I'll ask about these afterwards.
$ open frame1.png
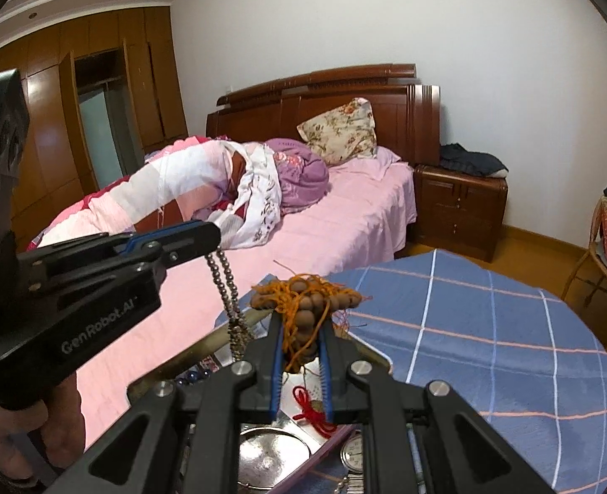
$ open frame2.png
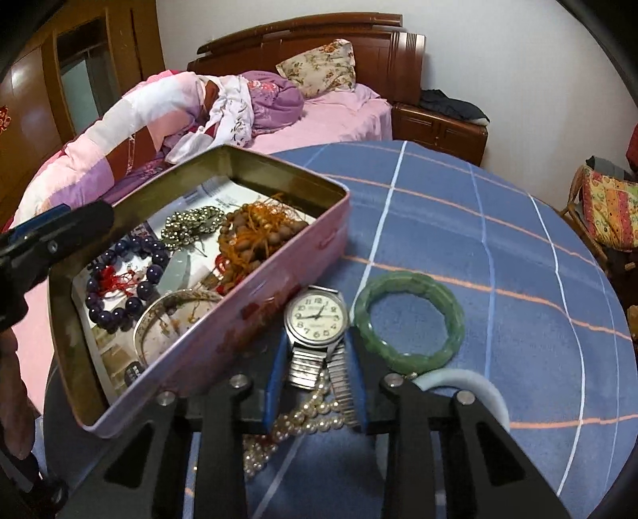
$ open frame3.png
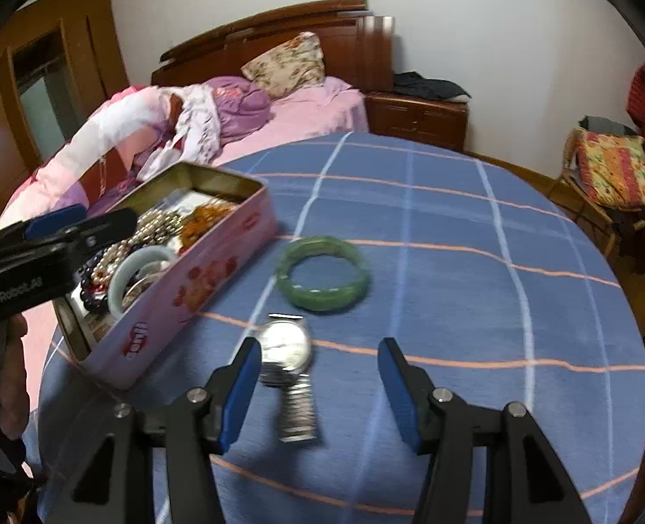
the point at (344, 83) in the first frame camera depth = 142 cm.
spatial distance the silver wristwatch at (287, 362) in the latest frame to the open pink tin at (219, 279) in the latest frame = 9 cm.
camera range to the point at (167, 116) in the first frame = 239 cm.
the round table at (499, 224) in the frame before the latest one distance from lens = 18 cm.
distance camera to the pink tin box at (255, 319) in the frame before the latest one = 12 cm.
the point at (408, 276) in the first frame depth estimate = 32 cm.
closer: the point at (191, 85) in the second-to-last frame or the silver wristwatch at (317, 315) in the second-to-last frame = The silver wristwatch at (317, 315) in the second-to-last frame.
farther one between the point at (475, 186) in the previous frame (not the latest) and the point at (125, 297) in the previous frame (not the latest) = The point at (475, 186) in the previous frame (not the latest).
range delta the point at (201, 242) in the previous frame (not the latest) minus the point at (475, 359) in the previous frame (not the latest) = 7 cm.
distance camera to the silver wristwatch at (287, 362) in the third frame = 14 cm.
